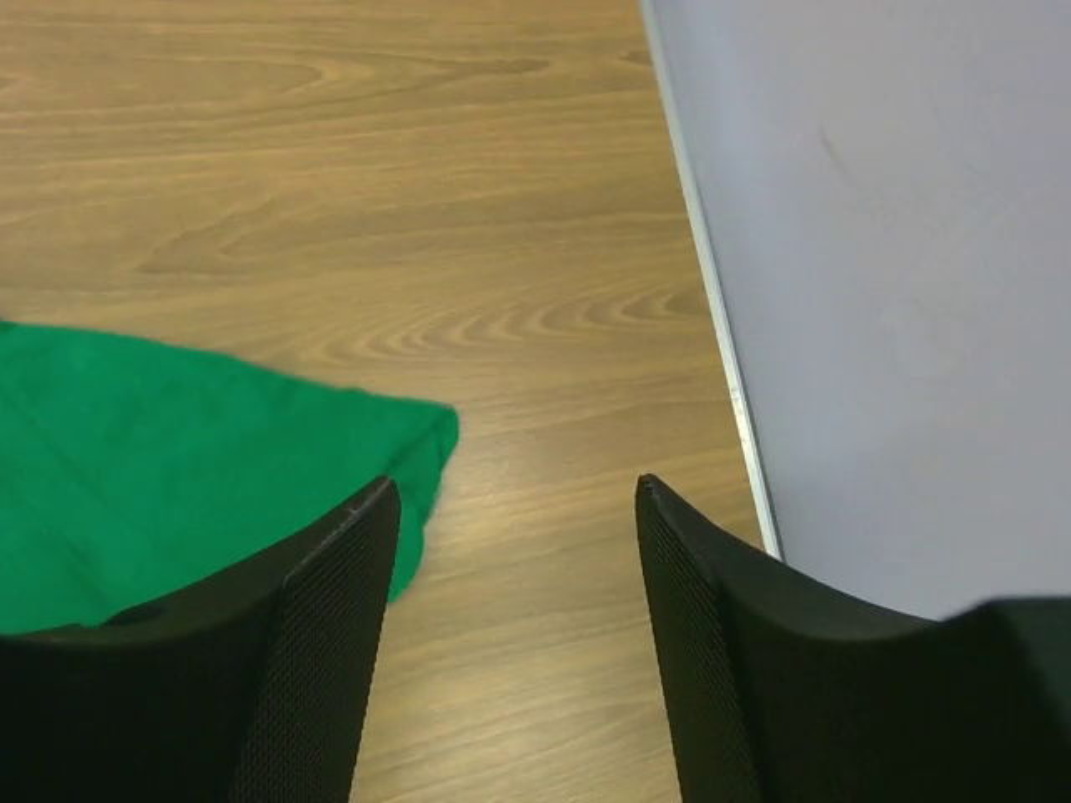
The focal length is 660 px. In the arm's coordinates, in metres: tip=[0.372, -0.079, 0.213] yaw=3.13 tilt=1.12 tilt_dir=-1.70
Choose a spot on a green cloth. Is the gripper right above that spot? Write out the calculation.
Green cloth: at (158, 464)
Going straight down, the gripper lands at: (442, 532)
Gap right in the image ~ -0.134 m
Gap up in the image ~ 0.030 m
Image right, in the arm's axes = (cos(yaw), sin(yaw)) = (cos(3.13), sin(3.13)) = (-1.000, 0.012)
Image up, in the arm's axes = (-sin(yaw), cos(yaw)) = (-0.012, -1.000)
Move = gap right * image right + gap up * image up = -0.134 * (-1.000, 0.012) + 0.030 * (-0.012, -1.000) = (0.134, -0.032) m
Goal = tip + move = (0.372, -0.079) + (0.134, -0.032) = (0.506, -0.111) m
Length of the move = sqrt(0.134**2 + (-0.032)**2) = 0.138 m
Lined up (within 0.02 m)? 0.138 >= 0.02, so no
